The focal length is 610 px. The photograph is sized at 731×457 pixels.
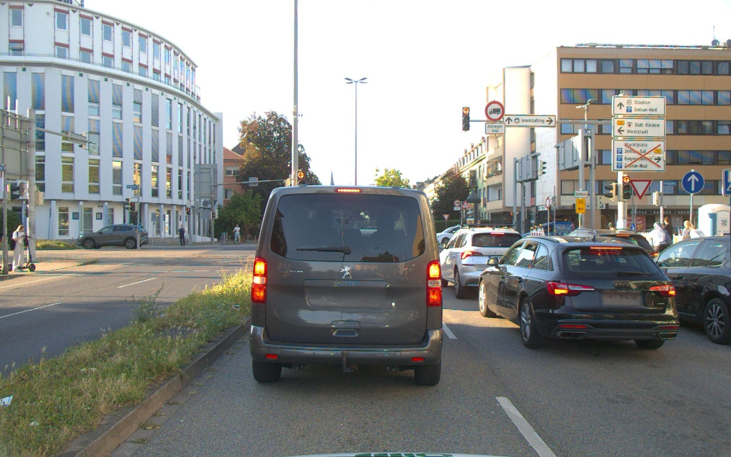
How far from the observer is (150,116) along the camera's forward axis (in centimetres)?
6457

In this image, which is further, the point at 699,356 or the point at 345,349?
the point at 699,356

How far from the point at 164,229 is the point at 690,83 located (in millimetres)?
57046

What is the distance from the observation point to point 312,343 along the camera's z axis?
5.46m

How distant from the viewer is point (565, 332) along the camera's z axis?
7416 millimetres

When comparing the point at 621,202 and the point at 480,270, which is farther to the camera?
the point at 621,202

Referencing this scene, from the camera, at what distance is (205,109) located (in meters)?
77.7

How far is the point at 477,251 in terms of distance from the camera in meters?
13.2

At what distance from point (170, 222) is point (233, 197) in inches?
436

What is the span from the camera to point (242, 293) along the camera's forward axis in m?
10.7

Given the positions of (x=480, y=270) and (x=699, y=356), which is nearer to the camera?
(x=699, y=356)

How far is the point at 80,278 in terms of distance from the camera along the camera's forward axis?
1927cm

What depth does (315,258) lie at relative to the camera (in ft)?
18.4

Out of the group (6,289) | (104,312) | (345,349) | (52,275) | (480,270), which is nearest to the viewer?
(345,349)

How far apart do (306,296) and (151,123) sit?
211ft

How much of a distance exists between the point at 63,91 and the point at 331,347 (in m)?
60.1

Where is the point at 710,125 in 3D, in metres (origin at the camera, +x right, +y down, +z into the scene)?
(33.78, -9.47, 61.31)

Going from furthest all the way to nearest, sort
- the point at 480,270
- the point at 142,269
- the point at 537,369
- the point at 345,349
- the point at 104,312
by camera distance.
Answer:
the point at 142,269 > the point at 480,270 > the point at 104,312 > the point at 537,369 > the point at 345,349

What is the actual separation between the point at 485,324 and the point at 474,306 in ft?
7.96

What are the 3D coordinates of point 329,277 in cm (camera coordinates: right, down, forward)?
(-37, 45, 554)

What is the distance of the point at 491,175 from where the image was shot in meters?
71.7

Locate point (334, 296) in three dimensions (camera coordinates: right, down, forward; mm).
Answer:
(-330, 609, 5517)

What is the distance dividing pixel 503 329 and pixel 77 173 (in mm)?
56926
